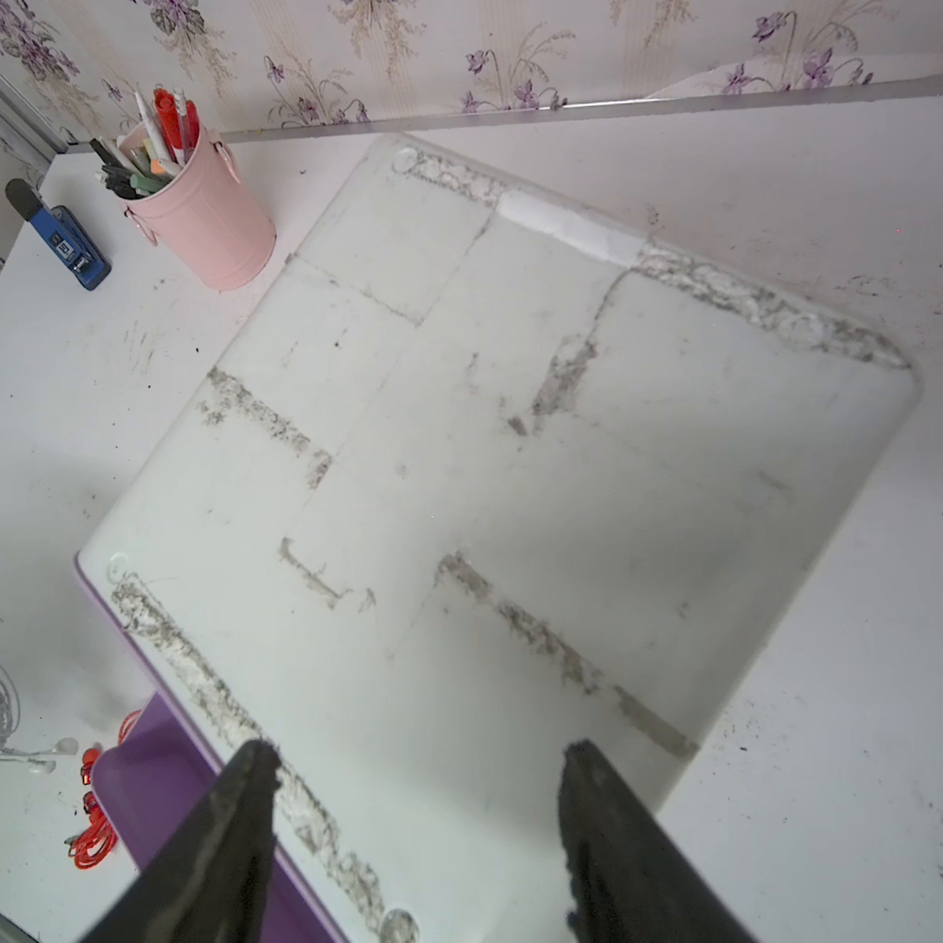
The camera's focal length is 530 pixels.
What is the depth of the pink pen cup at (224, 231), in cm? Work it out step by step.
True span ≈ 10.5 cm
Endpoints: (173, 178), (260, 269)
Span in pixels = sqrt((260 - 173)^2 + (269 - 178)^2) = 126 px
Depth = focal length * true span / span in pixels = 530 * 10.5 / 126 = 44.2 cm
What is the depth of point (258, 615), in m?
0.16
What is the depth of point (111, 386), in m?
0.54
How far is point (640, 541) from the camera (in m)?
0.13
